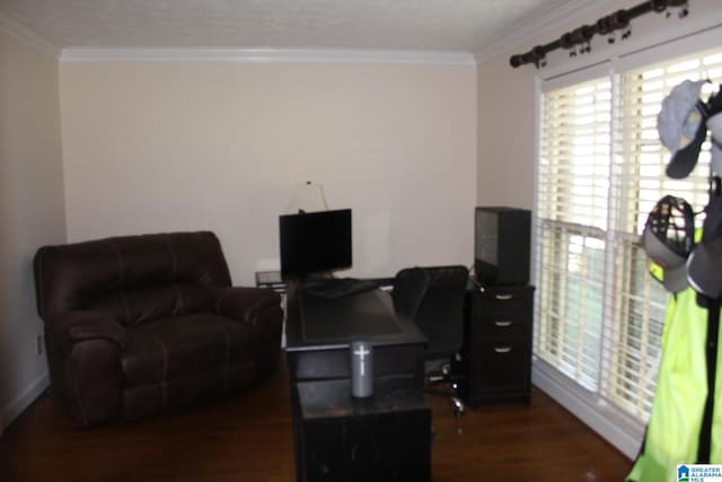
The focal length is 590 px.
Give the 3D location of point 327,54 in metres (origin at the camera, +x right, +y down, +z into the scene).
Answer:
(-0.26, -1.43, 4.52)

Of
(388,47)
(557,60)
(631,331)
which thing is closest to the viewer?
(631,331)

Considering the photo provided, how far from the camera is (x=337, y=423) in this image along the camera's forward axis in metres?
2.29

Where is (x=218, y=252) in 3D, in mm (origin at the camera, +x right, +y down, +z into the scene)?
(-1075, 85, 4438)

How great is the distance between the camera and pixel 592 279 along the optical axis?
3295 mm

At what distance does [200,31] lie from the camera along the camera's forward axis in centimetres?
381

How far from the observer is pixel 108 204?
4480 mm

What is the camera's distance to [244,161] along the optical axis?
4578mm

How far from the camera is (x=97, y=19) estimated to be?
11.5ft

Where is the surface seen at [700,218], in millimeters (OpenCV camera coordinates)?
(1409, -94, 2447)

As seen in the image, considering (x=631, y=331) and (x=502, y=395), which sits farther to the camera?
(x=502, y=395)

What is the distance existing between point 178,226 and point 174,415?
155 centimetres

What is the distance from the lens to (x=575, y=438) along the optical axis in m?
3.23

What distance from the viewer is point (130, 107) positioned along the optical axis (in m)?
4.42

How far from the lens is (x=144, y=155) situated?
4.48 meters

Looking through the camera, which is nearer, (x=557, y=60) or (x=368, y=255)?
(x=557, y=60)

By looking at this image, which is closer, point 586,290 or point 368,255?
point 586,290

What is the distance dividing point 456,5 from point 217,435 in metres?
2.78

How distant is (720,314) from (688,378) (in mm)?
209

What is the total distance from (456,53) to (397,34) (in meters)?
0.82

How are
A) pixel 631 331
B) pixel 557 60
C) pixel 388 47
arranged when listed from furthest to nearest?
pixel 388 47, pixel 557 60, pixel 631 331

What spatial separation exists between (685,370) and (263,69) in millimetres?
3670

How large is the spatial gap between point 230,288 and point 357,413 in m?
2.20
